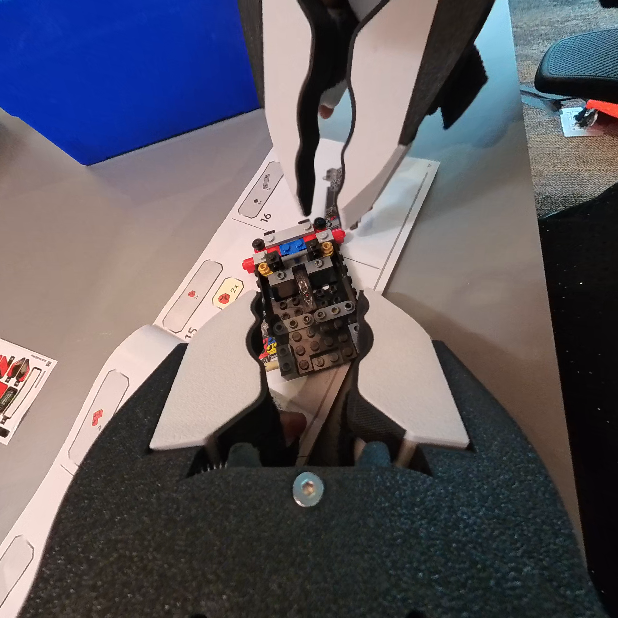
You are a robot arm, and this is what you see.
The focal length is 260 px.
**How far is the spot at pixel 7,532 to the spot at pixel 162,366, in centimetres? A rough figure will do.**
17

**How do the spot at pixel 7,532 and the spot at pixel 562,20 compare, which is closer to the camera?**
spot at pixel 7,532

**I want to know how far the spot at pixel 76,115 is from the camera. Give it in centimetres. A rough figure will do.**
21

